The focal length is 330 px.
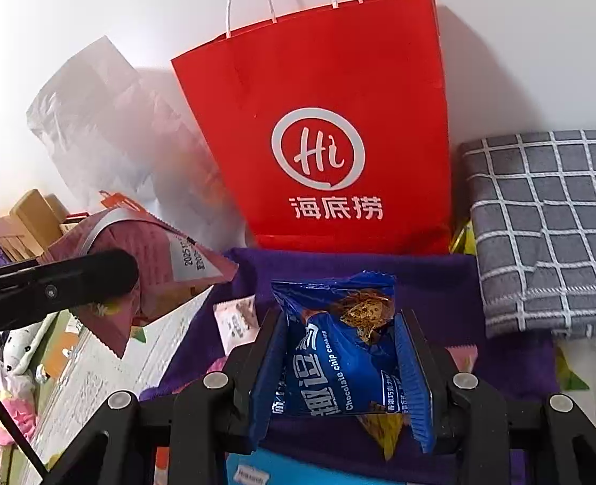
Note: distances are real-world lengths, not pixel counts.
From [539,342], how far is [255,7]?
437 mm

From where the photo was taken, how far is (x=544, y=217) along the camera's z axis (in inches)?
10.09

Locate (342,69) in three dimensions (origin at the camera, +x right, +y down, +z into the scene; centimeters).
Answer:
(3.0, -12.9, 22.1)

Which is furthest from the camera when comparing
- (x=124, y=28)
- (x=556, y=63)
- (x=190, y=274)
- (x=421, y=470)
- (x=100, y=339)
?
(x=124, y=28)

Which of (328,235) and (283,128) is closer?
(283,128)

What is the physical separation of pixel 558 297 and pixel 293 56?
11.42 inches

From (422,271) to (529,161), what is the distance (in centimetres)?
17.7

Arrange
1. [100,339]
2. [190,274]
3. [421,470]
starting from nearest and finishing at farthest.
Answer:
1. [100,339]
2. [190,274]
3. [421,470]

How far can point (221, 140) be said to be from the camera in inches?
11.97

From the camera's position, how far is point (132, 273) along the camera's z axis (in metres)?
0.125

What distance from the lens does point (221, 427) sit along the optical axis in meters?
0.068

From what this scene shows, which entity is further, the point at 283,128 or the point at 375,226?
the point at 375,226

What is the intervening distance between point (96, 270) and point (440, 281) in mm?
294

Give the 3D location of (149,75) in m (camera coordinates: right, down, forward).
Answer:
(-0.225, -0.238, 0.400)

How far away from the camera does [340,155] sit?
27.5 cm

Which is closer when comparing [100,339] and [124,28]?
[100,339]

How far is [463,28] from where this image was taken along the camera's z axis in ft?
0.833

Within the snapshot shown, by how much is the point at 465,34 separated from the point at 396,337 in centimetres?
32.0

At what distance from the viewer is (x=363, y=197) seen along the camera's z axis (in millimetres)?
300

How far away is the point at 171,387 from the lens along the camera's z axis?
0.937 ft

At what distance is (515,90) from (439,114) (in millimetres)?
157

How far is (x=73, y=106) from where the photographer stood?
266 millimetres

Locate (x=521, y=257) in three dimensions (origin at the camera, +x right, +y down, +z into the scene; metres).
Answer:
(0.194, 0.014, 0.241)
